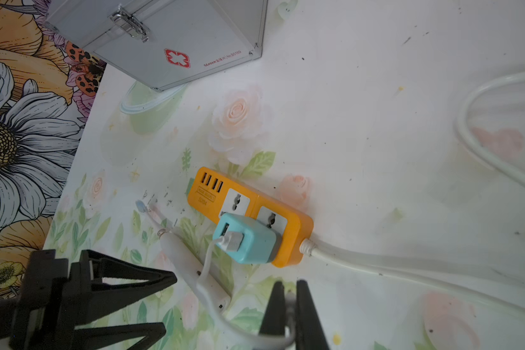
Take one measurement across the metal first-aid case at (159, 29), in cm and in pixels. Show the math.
Actual span: about 29.1 cm
Edges: (53, 29), (263, 29)
Span in pixels = 263 - 53 = 210 px
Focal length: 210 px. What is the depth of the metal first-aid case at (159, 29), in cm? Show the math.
Depth = focal length * actual span / span in pixels = 210 * 29.1 / 210 = 29.1 cm
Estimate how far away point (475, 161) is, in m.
0.17
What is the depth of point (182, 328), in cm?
27.1
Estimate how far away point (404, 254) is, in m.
0.18
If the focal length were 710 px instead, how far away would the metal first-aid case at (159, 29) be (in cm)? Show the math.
Depth = focal length * actual span / span in pixels = 710 * 29.1 / 210 = 98.4 cm
